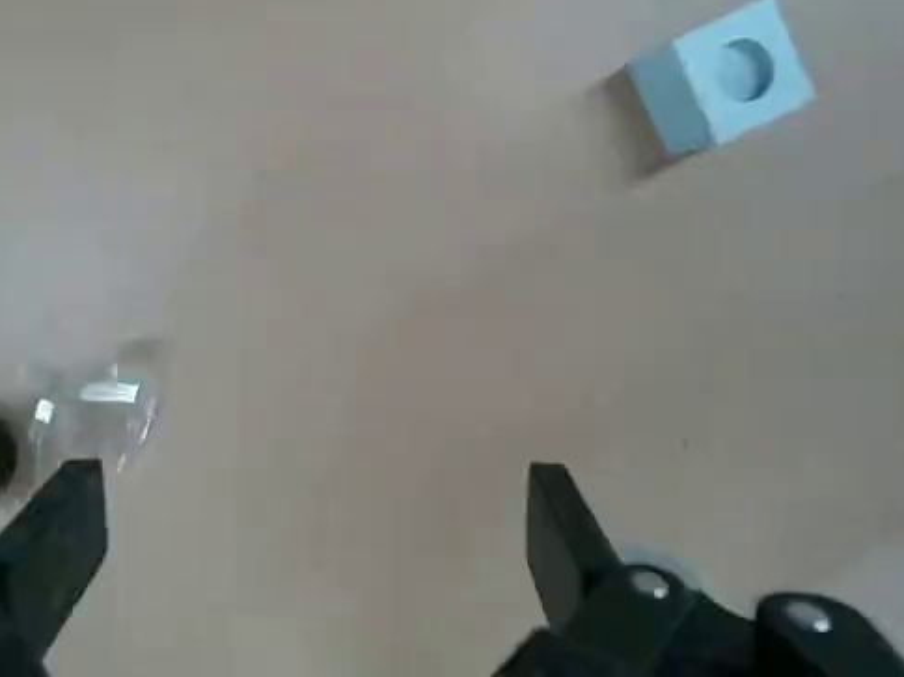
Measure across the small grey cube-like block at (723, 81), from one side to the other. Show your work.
Actual size: about 8.7 cm
Edges: (699, 29), (746, 131)
Apparent size = sqrt((746 - 699)^2 + (131 - 29)^2) = 112 px
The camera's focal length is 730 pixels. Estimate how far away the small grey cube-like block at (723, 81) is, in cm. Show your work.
Depth = focal length * actual size / apparent size = 730 * 8.7 / 112 = 56.7 cm
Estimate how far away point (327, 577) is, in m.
0.635
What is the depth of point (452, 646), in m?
0.642
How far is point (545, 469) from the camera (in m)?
0.133
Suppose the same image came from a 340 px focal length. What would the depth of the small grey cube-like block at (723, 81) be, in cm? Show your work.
Depth = focal length * actual size / apparent size = 340 * 8.7 / 112 = 26.4 cm
